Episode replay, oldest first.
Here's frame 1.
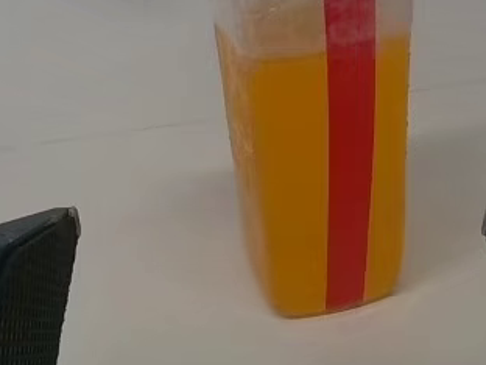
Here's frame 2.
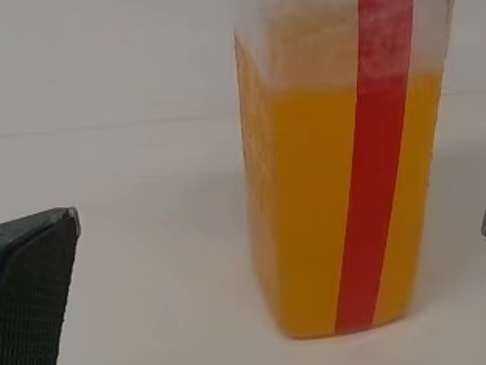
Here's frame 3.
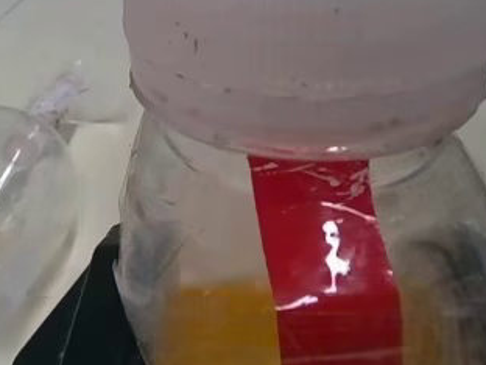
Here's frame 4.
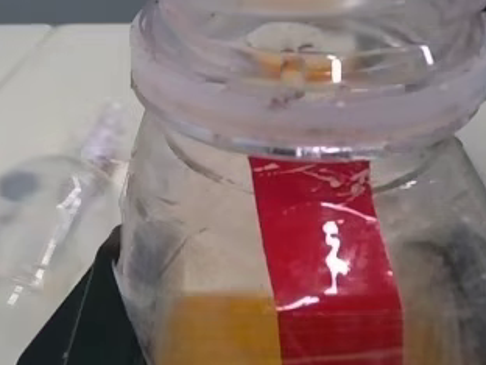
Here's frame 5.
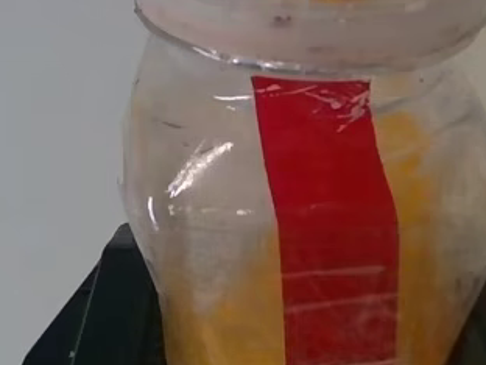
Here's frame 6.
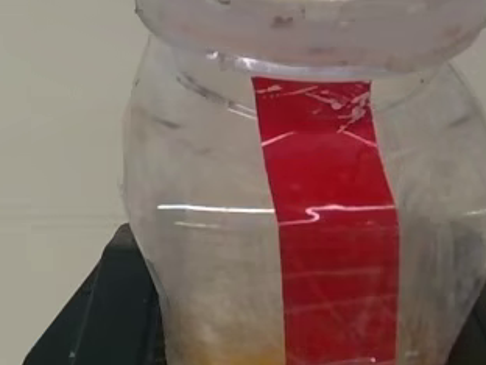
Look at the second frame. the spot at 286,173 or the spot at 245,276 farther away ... The spot at 245,276
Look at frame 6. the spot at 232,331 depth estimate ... 64mm
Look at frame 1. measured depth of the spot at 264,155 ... 162mm
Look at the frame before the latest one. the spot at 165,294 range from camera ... 67mm
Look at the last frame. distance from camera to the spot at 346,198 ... 61mm
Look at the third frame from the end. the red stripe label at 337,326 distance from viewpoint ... 57mm
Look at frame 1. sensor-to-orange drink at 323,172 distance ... 164mm
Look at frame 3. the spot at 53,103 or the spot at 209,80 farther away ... The spot at 53,103
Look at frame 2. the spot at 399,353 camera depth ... 184mm
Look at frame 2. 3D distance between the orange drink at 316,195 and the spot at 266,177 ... 14mm
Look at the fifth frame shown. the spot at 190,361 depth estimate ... 68mm
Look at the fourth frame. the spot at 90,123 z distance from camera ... 434mm
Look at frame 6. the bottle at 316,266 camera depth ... 60mm
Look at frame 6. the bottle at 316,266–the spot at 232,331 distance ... 11mm
